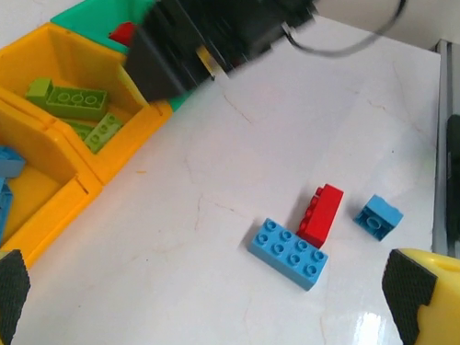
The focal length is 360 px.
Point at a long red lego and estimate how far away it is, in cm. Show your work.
Pixel: (313, 230)
Opposite edges: (307, 208), (332, 220)
Apparent size = sqrt((332 - 307)^2 + (220 - 208)^2) = 28 px
True size: about 2.4 cm
Distance = focal length * true size / apparent size = 360 * 2.4 / 28 = 30.9 cm
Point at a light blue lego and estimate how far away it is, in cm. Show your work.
Pixel: (274, 245)
Opposite edges: (258, 233), (319, 275)
Apparent size = sqrt((319 - 258)^2 + (275 - 233)^2) = 74 px
True size: about 6.1 cm
Distance = focal length * true size / apparent size = 360 * 6.1 / 74 = 29.7 cm
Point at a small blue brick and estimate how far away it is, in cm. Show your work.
Pixel: (378, 217)
Opposite edges: (365, 207), (392, 228)
Apparent size = sqrt((392 - 365)^2 + (228 - 207)^2) = 34 px
True size: about 3.1 cm
Distance = focal length * true size / apparent size = 360 * 3.1 / 34 = 32.8 cm
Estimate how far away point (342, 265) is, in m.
0.334
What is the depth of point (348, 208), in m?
0.376
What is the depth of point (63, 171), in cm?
32.6
